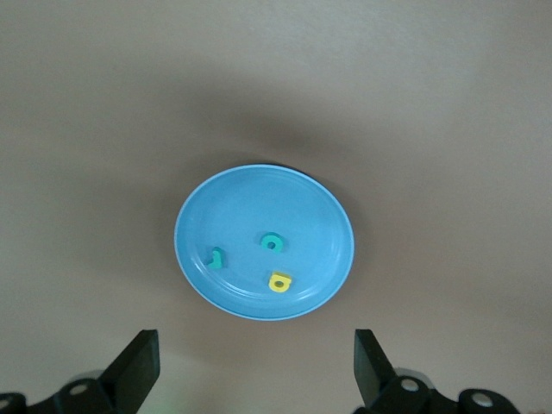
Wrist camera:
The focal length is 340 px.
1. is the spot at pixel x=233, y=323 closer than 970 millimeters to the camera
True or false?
True
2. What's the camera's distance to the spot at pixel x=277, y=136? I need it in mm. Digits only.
344
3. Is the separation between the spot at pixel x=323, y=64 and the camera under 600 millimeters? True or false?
True
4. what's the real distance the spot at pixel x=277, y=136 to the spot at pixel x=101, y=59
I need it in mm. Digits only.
186
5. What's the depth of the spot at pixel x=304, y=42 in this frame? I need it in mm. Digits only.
307
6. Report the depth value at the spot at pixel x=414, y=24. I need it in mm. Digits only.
297
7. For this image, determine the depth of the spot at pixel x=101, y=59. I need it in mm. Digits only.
321
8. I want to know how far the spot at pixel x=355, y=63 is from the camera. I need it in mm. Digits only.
312
